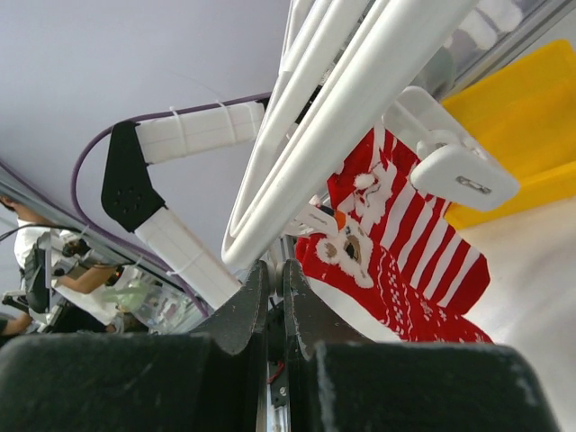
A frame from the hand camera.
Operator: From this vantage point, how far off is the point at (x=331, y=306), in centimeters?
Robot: 61.6 cm from the camera.
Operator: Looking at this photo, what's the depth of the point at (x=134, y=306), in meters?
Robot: Around 1.016 m.
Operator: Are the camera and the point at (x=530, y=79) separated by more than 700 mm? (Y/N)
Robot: N
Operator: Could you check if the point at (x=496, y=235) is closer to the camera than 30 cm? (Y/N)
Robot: N
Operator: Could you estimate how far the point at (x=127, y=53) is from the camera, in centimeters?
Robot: It's roughly 62.4 cm from the lens.
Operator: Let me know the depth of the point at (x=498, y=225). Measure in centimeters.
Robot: The point at (x=498, y=225) sits about 47.1 cm away.
